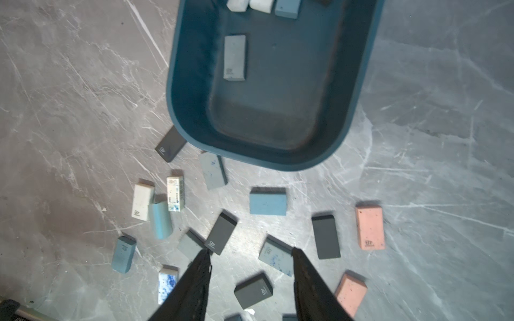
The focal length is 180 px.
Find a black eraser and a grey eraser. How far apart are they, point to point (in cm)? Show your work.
Black eraser: pixel (253, 290), depth ~ 22.7 cm
Grey eraser: pixel (234, 56), depth ~ 20.8 cm
Gap across the image ~ 26.6 cm
Depth gap = 22.7 - 20.8 = 1.9 cm
Total distance = sqrt(gap across the image**2 + depth gap**2) = sqrt(26.6**2 + 1.9**2) = 26.7 cm
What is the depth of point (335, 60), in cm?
19.4
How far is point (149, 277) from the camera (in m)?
0.262
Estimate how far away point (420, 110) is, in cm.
19.2
